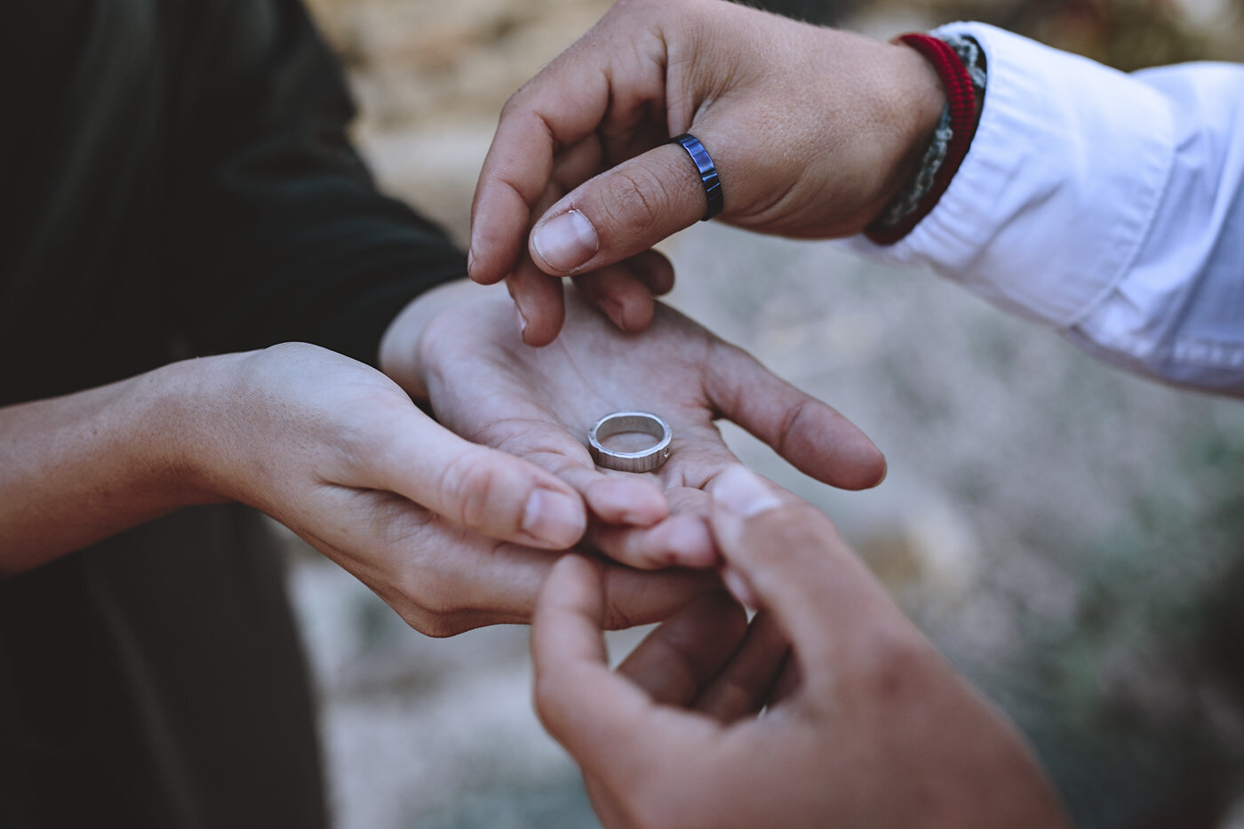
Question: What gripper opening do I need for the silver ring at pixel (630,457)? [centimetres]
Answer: Somewhere near 2.2 centimetres.

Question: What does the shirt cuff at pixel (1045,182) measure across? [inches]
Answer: About 2.9 inches across.

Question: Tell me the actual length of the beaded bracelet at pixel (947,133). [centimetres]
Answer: 6.3 centimetres or so.

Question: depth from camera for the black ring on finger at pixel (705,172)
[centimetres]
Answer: It's about 29.4 centimetres away.

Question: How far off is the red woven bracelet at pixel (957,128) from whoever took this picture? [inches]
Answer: Estimated at 12.5 inches.

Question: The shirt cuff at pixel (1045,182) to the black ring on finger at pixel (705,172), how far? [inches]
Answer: Just about 3.9 inches.

